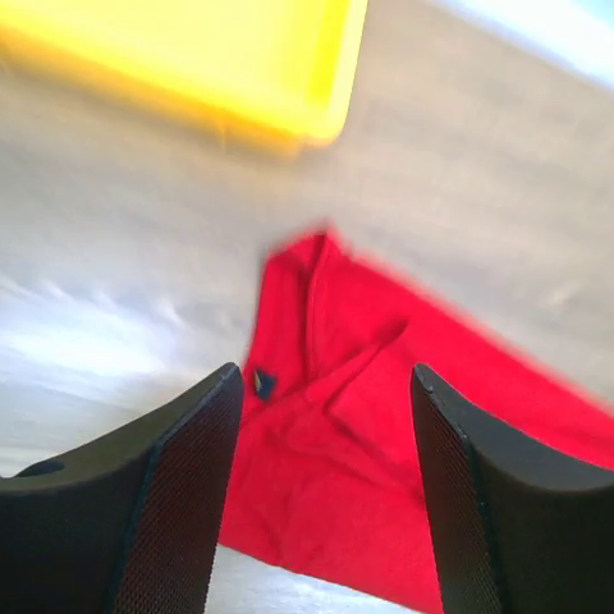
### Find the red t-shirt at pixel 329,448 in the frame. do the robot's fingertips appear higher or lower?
In the frame, the robot's fingertips appear higher than the red t-shirt at pixel 329,448.

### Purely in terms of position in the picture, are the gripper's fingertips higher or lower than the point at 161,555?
In the picture, the gripper's fingertips appear higher than the point at 161,555.

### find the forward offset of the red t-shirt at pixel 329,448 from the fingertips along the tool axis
Moving straight along its axis, the tool tip reaches the level of the red t-shirt at pixel 329,448 after 2.5 in.

